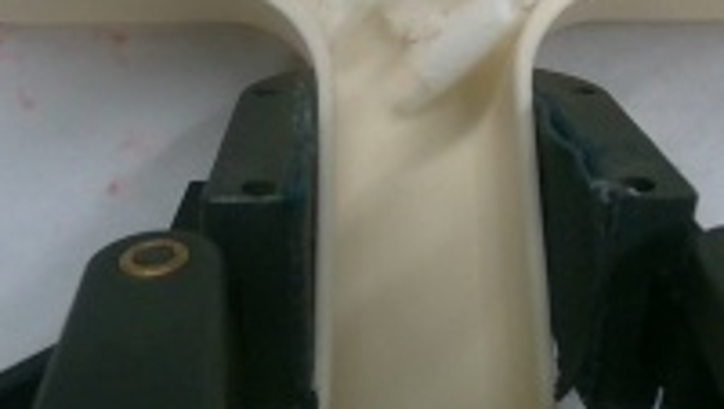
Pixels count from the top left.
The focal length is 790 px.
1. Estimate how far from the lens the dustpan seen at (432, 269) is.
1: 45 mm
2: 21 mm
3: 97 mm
3
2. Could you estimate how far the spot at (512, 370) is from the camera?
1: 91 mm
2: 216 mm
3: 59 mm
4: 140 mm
1
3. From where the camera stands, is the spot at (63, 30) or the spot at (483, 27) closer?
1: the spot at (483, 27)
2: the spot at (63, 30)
1
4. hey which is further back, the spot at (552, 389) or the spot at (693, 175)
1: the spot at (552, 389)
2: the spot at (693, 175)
2
